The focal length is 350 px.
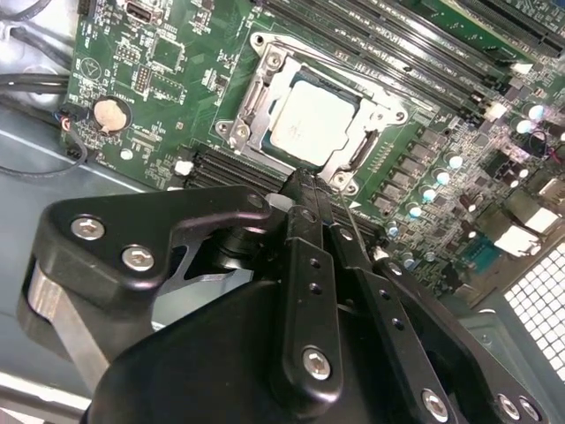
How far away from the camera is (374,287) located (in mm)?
93

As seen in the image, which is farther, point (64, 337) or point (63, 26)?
point (63, 26)

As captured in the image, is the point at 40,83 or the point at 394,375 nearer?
the point at 394,375

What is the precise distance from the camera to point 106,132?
0.222 meters

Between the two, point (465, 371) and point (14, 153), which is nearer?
point (465, 371)

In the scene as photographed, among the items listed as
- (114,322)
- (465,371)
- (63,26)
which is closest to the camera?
(114,322)

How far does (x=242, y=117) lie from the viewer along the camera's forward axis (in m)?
0.212

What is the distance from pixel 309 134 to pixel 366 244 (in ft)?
0.305

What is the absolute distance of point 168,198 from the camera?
0.296ft

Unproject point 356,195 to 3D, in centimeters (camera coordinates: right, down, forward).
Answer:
(5.1, -1.0, 24.0)

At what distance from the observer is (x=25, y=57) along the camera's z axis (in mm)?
221

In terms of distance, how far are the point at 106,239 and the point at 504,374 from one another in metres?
0.099

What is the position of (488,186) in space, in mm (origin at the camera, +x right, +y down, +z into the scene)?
(138, -16, 231)

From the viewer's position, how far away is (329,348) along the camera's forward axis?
0.067 m

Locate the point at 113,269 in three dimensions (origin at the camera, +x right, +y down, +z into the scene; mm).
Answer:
(-31, 11, 64)

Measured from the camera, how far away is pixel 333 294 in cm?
8.3

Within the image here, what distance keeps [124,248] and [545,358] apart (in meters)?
0.226

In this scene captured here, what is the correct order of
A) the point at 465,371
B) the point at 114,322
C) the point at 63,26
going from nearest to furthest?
the point at 114,322, the point at 465,371, the point at 63,26

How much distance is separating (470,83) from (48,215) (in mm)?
213

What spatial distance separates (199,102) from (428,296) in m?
0.170

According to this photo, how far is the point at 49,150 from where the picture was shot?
0.229m

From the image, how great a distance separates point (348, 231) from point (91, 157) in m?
0.191

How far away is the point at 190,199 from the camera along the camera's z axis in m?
0.094
